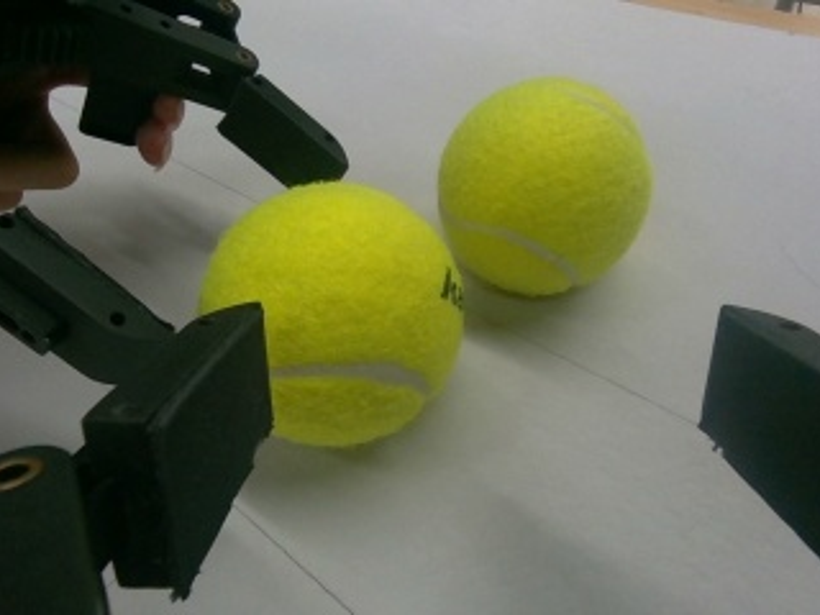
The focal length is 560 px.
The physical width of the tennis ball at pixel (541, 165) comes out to sixty millimetres.
